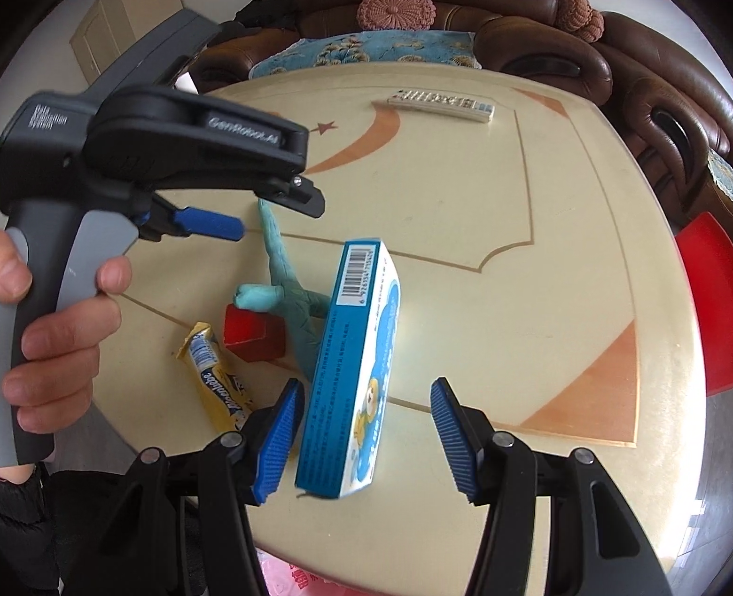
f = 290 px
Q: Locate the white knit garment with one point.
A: Not in frame
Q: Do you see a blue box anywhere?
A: Yes
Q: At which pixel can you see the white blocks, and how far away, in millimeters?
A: White blocks not found
